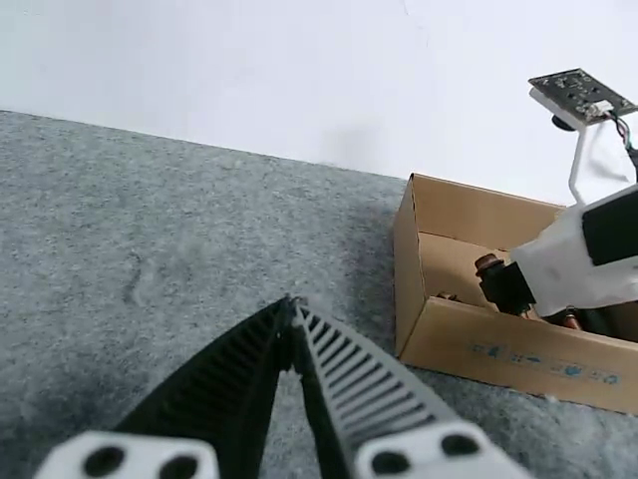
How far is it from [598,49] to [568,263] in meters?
0.275

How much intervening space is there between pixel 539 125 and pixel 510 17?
0.348ft

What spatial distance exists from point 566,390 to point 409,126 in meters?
0.266

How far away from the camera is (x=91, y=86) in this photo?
408 millimetres

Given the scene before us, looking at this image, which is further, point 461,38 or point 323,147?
point 323,147

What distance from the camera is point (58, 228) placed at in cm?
30.2

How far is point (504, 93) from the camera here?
1.338ft

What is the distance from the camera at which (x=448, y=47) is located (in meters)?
0.384

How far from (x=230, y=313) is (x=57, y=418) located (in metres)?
0.099

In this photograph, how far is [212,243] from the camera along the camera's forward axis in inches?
12.50

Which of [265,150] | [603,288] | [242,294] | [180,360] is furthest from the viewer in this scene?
[265,150]

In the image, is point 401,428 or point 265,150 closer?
point 401,428

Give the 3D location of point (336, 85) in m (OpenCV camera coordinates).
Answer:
(0.015, -0.140, 0.405)

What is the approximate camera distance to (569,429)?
242 mm

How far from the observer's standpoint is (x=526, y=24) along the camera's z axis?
1.222ft

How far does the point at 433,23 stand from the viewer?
37.3cm

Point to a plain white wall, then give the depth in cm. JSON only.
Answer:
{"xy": [250, 70], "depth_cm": 39.8}

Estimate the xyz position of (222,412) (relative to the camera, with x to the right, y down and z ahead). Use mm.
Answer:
(-19, 33, 88)
